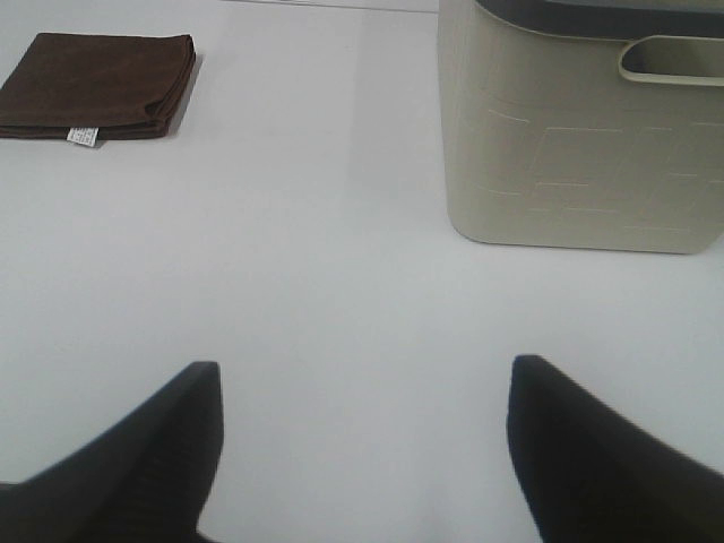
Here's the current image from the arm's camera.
Question: Let me know the depth of point (284, 408). [centimeters] Round it.
Answer: 37 cm

Question: Let me know the depth of point (375, 460). [centimeters] Round it.
Answer: 35 cm

Question: Let me know the depth of point (412, 308). [centimeters] Round it.
Answer: 42 cm

Question: Let me know the depth of point (203, 373). [centimeters] Round it.
Answer: 11 cm

